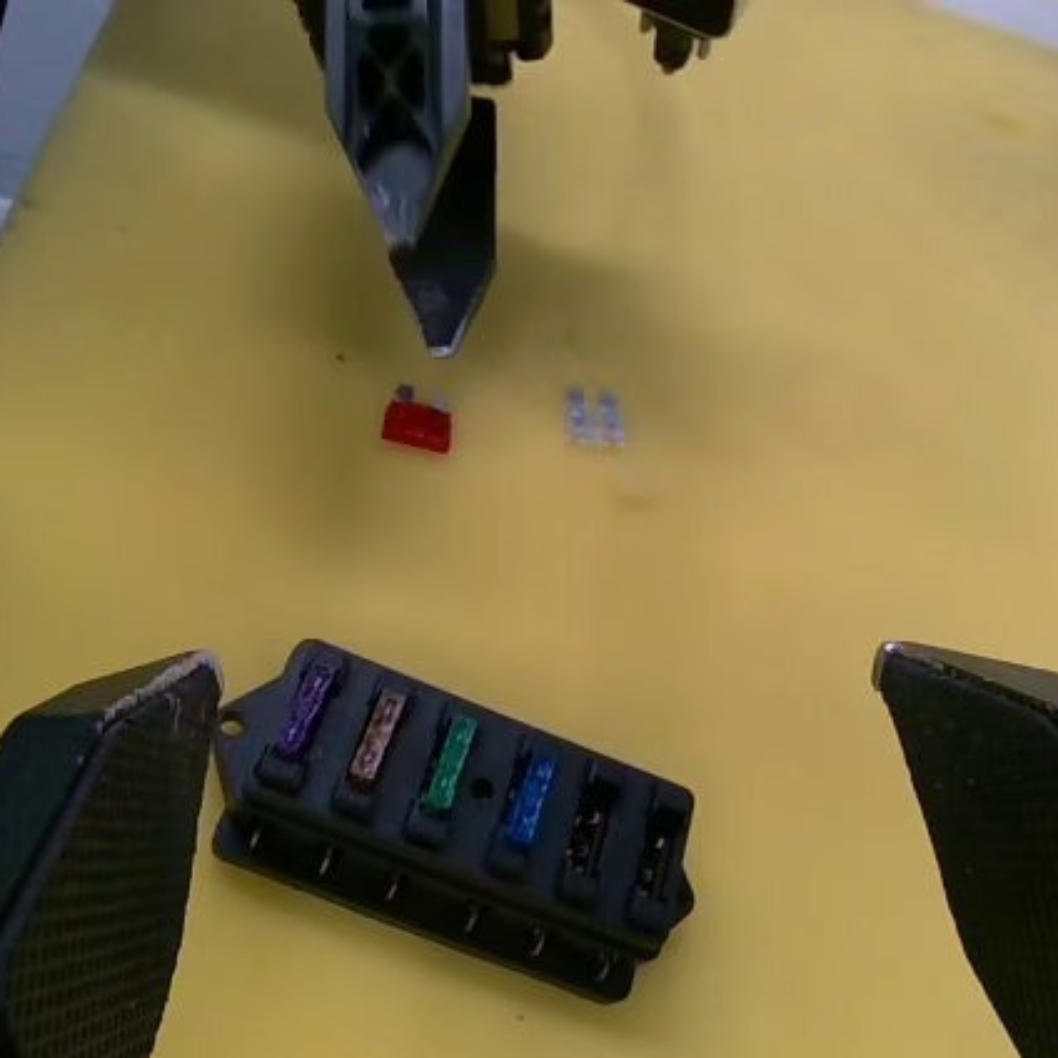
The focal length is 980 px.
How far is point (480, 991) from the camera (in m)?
0.201
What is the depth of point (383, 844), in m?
0.188
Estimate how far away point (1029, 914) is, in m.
0.078
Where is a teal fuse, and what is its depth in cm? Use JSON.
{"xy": [460, 729], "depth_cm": 19.9}
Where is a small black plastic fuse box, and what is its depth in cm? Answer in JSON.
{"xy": [390, 797], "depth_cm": 19.2}
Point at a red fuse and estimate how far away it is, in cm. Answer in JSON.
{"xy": [422, 425], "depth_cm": 25.4}
